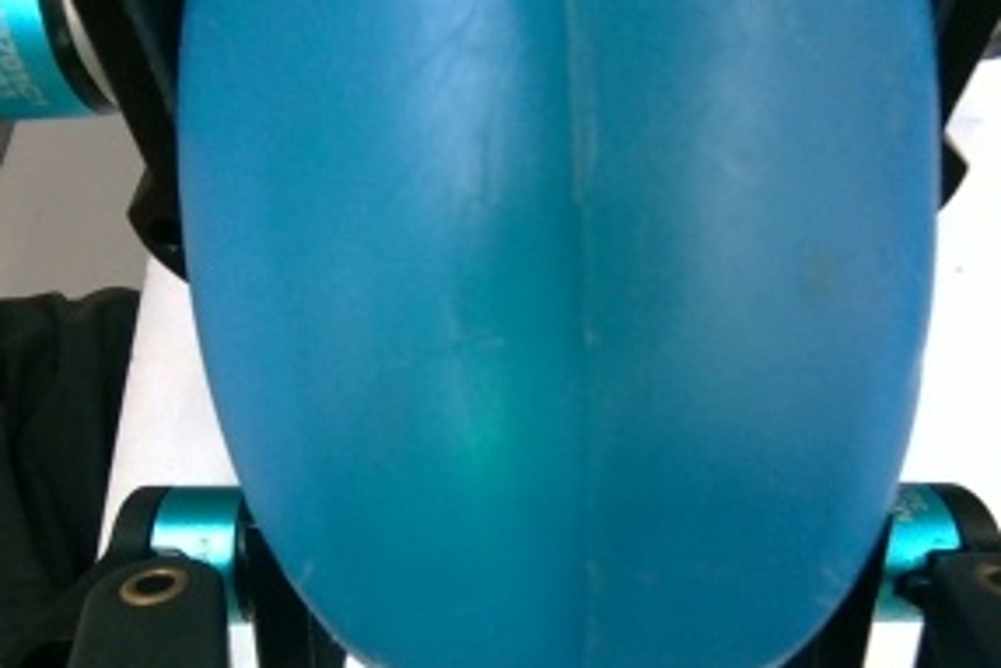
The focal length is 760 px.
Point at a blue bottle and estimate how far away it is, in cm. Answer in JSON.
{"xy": [561, 197], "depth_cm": 4.6}
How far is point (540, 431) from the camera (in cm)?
5.1
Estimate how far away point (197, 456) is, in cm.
35.1
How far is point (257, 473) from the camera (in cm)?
6.1
